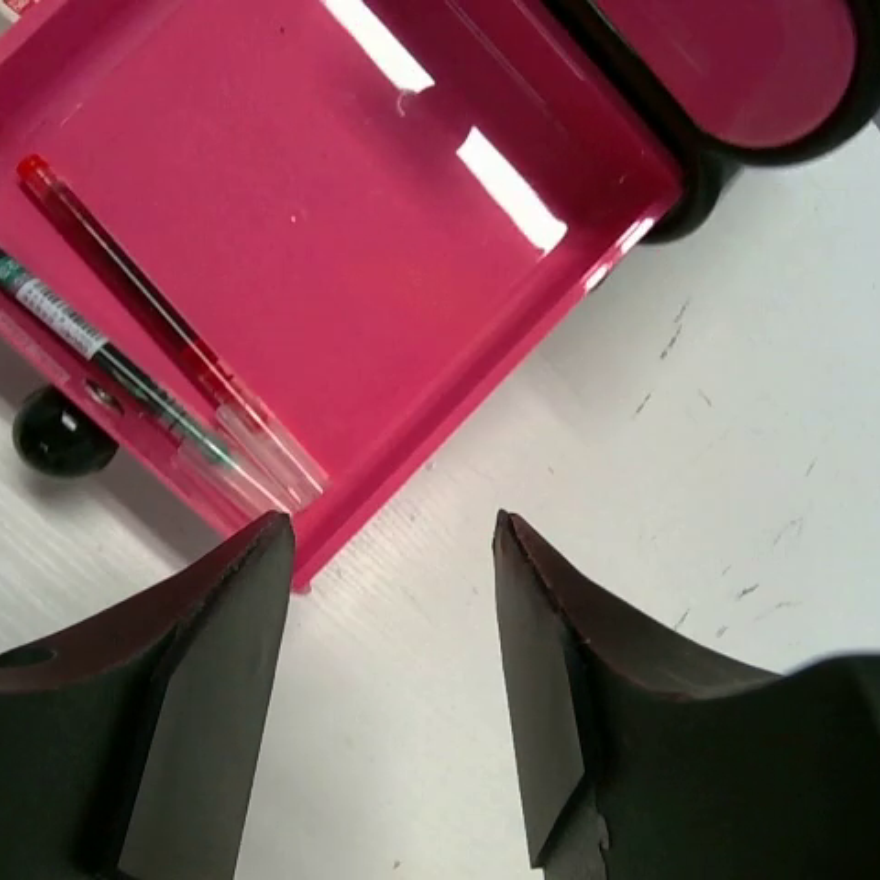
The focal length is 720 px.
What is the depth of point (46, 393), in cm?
21.4
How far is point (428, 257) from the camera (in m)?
0.252
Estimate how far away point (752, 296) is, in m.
0.380
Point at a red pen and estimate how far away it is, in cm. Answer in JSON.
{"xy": [244, 417], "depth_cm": 24.3}
